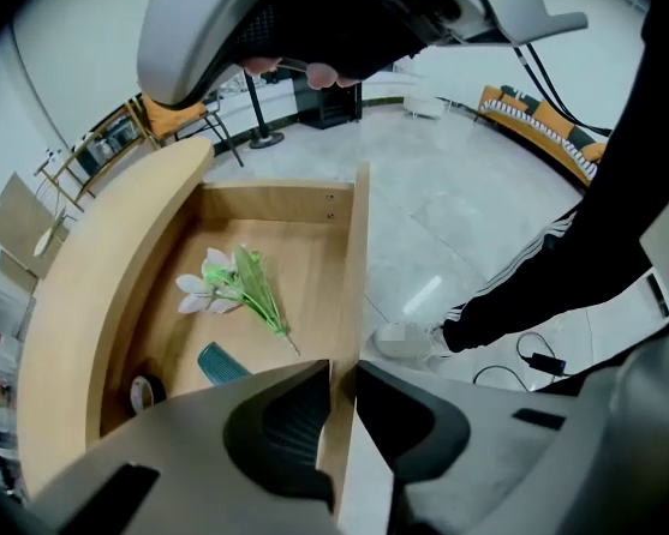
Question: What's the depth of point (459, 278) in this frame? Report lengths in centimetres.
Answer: It's 57.8 cm away.

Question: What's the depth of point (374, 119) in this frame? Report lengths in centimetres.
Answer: It's 145.4 cm away.

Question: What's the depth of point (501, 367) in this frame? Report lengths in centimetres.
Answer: It's 40.0 cm away.

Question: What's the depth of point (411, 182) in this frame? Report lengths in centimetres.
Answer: It's 87.6 cm away.

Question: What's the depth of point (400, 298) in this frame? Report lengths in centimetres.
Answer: It's 55.9 cm away.

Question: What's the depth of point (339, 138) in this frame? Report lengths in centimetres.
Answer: It's 120.9 cm away.

